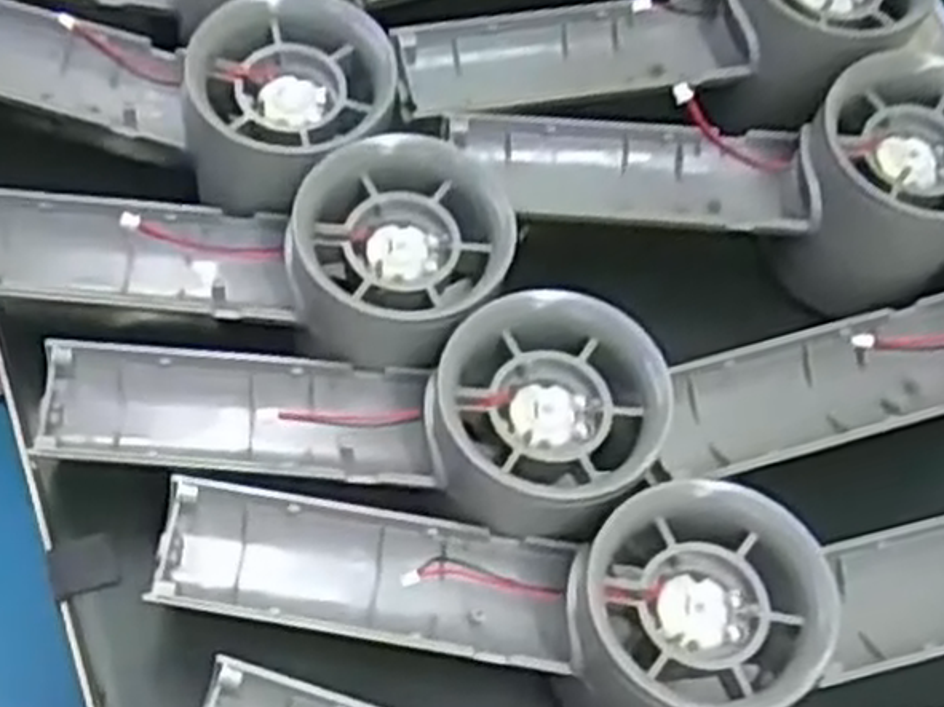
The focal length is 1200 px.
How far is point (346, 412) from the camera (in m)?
0.285
